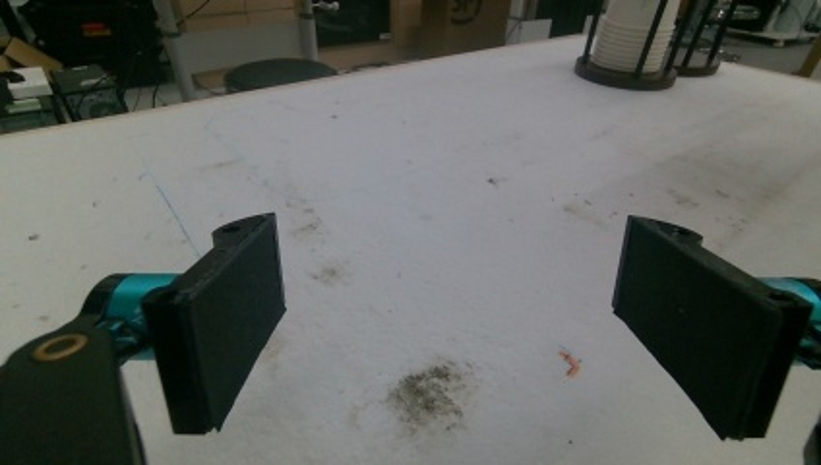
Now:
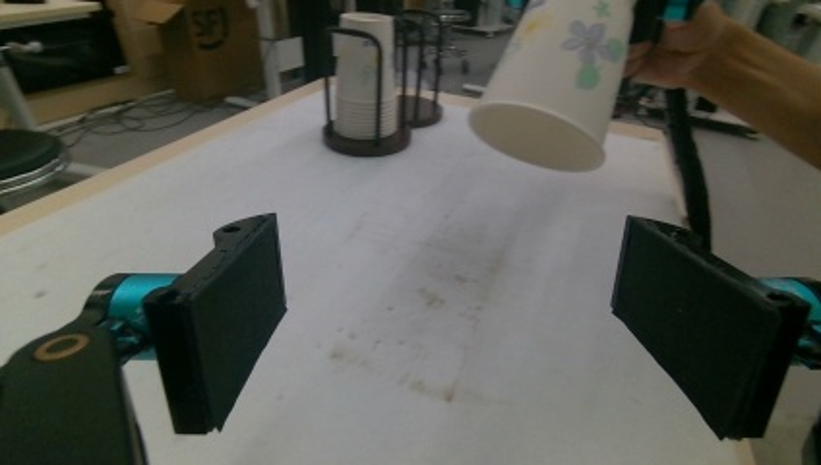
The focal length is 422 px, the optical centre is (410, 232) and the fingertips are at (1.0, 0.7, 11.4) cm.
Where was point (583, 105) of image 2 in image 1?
out of view
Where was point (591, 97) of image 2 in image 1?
out of view
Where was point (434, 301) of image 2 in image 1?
[685, 202]
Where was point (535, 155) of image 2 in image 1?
out of view
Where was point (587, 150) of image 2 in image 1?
out of view
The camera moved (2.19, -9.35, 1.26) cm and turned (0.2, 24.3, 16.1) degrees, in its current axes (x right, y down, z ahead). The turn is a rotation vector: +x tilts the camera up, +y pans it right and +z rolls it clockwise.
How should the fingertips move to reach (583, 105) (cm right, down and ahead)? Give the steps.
Match in image 1: out of view, so can't triangulate
Depth by eye ≈ 17.9 cm
Right of the camera = (x − centre x) × depth / focal length = (583 − 410) × 17.9 / 422 = 7.3 cm
Down from the camera = (y − centre y) × depth / focal length = (105 − 232) × 17.9 / 422 = -5.4 cm
From the fingertips = (right, down, depth) − fingertips = (7.3, -5.4, 17.9) − (1.0, 0.7, 11.4) = (6.3, -6.1, 6.5) cm
Is that point where the fingertips would close? no
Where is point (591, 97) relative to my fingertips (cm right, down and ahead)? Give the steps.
Match in image 1: out of view, so can't triangulate
Depth by eye ≈ 18.1 cm
Right of the camera = (x − centre x) × depth / focal length = (591 − 410) × 18.1 / 422 = 7.8 cm
Down from the camera = (y − centre y) × depth / focal length = (97 − 232) × 18.1 / 422 = -5.8 cm
From the fingertips = (right, down, depth) − fingertips = (7.8, -5.8, 18.1) − (1.0, 0.7, 11.4) = (6.8, -6.5, 6.7) cm
Is that point where the fingertips would close? no
